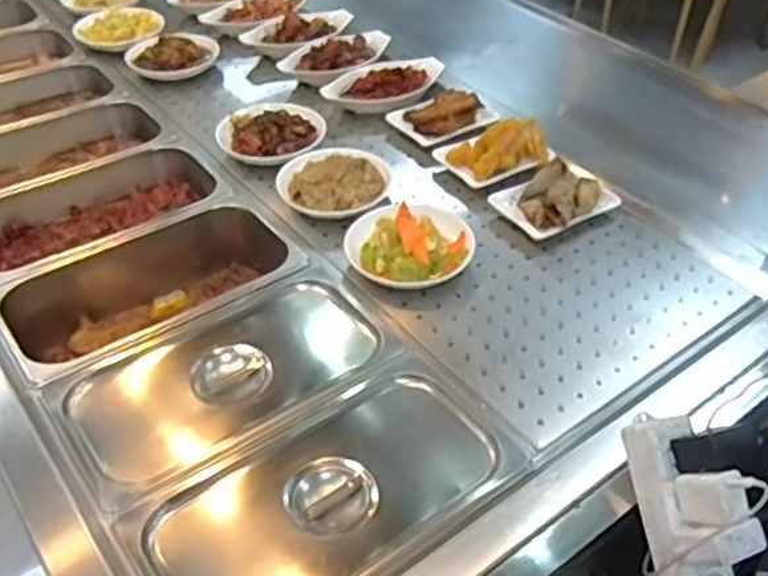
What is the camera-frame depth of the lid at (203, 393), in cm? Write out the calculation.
Edges: (78, 456), (362, 309)
True size across the view ≈ 31.9 cm
Size in pixels = √((362 − 78)² + (456 − 309)²) = 320 px
Focal length ≈ 770 px
Distance from the camera = focal length × true size ÷ size in pixels = 770 × 31.9 ÷ 320 = 76.8 cm
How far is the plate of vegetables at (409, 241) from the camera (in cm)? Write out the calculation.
Edges: (344, 235), (472, 258)
True size across the view ≈ 15.1 cm
Size in pixels = √((472 − 344)² + (258 − 235)²) = 130 px
Distance from the camera = focal length × true size ÷ size in pixels = 770 × 15.1 ÷ 130 = 89.4 cm
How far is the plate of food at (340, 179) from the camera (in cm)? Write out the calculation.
Edges: (275, 184), (390, 184)
True size across the view ≈ 14.6 cm
Size in pixels = 390 − 275 = 115 px
Distance from the camera = focal length × true size ÷ size in pixels = 770 × 14.6 ÷ 115 = 97.8 cm
